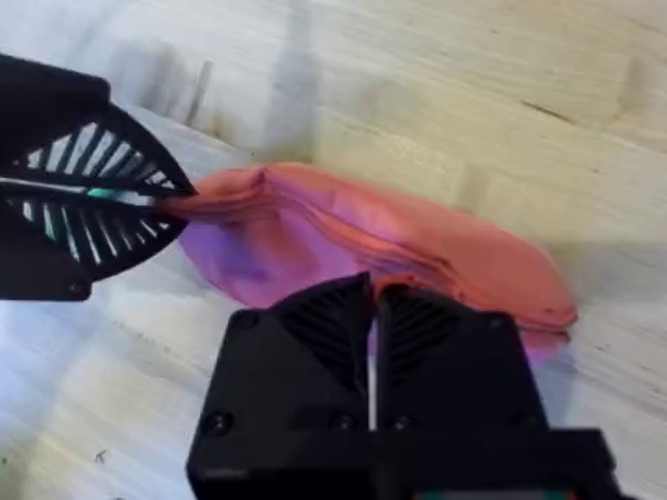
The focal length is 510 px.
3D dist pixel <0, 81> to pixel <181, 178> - 7 centimetres
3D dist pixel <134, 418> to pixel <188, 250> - 14 centimetres
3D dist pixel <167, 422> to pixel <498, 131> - 27 centimetres
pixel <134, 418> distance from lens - 34 centimetres
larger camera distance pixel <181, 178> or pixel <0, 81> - pixel <181, 178>
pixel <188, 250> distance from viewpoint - 28 centimetres
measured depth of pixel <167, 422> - 33 centimetres
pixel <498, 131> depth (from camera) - 29 centimetres
